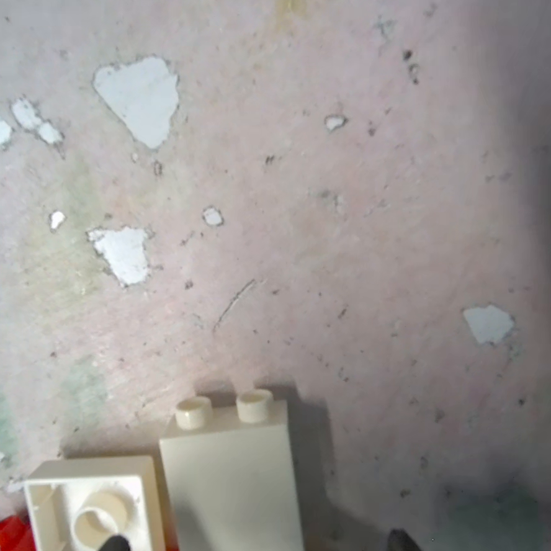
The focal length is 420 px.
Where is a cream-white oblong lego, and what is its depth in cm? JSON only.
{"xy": [93, 499], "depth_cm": 11.2}
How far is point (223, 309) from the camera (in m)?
0.109
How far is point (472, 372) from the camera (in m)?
0.107
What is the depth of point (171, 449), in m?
0.103
